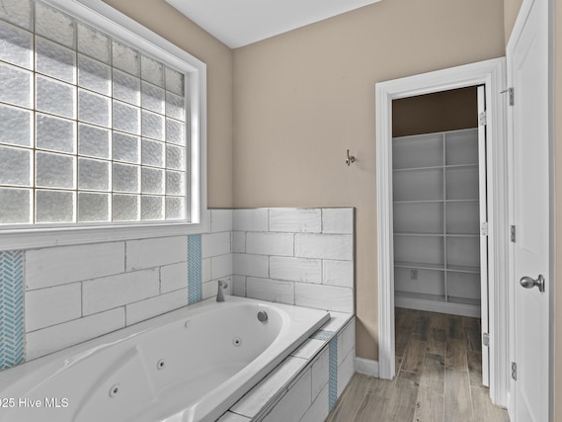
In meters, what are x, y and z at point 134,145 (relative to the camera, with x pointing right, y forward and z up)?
(-0.96, 2.15, 0.43)

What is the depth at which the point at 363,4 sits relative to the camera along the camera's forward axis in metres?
2.26

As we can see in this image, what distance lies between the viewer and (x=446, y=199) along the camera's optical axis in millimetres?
3490

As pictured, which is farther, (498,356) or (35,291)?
(498,356)

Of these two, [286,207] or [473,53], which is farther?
[286,207]

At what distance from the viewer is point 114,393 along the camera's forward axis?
1.62 metres

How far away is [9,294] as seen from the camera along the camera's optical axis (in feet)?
4.79

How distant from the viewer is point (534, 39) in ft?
4.14

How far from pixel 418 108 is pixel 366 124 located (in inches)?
83.1

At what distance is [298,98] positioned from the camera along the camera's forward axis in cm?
254

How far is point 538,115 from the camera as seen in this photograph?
1.21 metres

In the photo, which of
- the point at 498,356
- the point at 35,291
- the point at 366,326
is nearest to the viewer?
the point at 35,291

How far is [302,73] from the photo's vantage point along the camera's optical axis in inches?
99.4

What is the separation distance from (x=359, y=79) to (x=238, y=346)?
6.89 ft

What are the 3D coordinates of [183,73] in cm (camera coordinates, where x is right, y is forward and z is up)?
(-75, 251, 106)

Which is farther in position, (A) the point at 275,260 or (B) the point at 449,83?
(A) the point at 275,260

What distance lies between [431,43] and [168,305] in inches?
97.9

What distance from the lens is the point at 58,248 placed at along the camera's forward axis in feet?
5.36

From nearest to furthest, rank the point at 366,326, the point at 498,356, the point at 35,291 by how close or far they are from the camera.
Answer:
the point at 35,291 < the point at 498,356 < the point at 366,326

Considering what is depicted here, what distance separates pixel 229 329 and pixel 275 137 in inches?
60.3

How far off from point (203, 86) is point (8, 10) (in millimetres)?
1194

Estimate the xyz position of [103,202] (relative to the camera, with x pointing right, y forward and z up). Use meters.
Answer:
(-1.06, 1.95, 0.05)

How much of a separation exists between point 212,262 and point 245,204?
566mm
